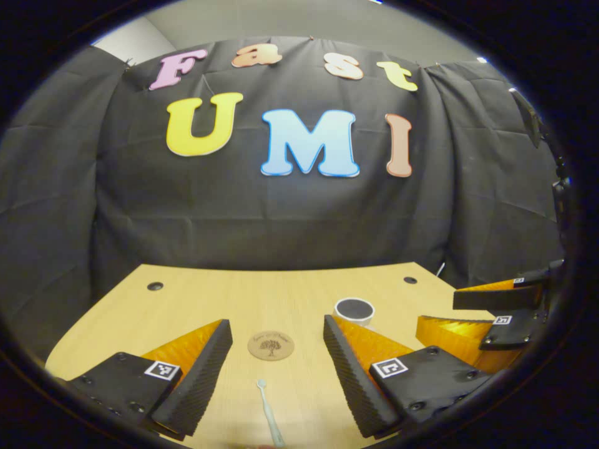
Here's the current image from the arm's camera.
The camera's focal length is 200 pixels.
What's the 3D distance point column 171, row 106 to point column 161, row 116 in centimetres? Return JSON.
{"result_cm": 8.1}
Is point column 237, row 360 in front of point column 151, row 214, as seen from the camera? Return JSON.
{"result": true}
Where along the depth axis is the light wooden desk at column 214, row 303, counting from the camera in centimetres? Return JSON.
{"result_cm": 51.1}
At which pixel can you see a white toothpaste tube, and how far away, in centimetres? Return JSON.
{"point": null, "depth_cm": null}
